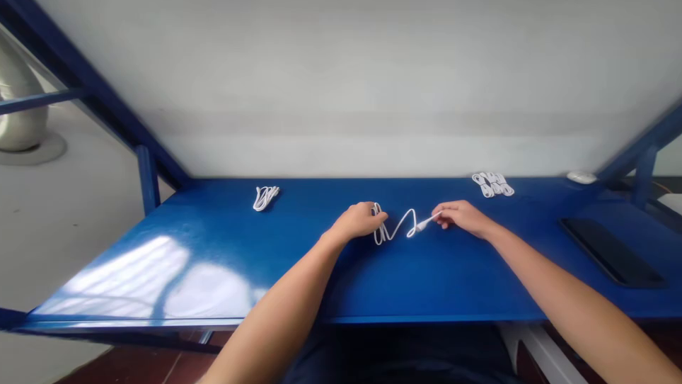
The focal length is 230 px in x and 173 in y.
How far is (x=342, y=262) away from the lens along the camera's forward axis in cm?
42.3

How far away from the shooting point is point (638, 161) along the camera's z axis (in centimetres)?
47.3

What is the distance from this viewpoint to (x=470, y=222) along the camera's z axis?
0.368 m

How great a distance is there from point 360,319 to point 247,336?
17.9 centimetres

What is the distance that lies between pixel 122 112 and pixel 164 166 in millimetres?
165

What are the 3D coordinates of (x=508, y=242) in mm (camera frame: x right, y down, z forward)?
(272, 108, 343)

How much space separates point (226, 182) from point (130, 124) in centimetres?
24.4

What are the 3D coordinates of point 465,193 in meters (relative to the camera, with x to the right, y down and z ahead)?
(0.308, 0.004, 0.522)

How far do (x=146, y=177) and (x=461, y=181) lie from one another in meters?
0.776

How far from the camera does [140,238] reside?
0.533 meters

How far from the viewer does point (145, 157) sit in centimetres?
59.3

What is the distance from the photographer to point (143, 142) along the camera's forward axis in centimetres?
57.3

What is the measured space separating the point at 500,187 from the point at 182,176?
821 mm

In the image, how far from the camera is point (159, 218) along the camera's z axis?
0.562 meters

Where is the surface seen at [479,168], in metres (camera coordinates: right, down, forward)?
(0.380, -0.084, 0.569)

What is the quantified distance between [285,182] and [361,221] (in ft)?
0.991

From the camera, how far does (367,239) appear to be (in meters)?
0.442

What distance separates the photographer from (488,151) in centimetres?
53.1
